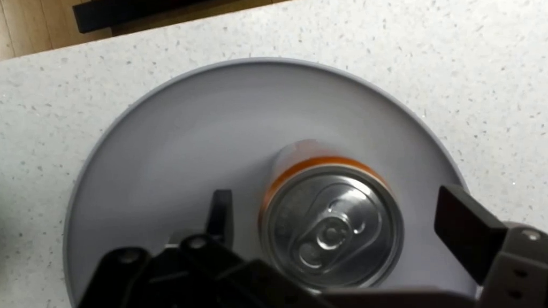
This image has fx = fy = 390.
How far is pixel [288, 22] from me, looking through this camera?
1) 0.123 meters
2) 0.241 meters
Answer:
2
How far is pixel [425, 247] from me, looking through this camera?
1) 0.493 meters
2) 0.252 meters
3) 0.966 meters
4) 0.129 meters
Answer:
2
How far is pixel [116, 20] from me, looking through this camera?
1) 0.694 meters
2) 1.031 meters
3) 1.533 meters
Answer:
2
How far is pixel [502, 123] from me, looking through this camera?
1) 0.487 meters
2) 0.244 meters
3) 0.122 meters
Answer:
2
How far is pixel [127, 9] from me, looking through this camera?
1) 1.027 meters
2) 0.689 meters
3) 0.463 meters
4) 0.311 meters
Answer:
1
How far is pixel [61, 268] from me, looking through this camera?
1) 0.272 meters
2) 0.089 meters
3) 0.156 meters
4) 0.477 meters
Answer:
1
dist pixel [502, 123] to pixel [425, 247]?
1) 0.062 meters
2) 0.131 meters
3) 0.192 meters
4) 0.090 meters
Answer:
4
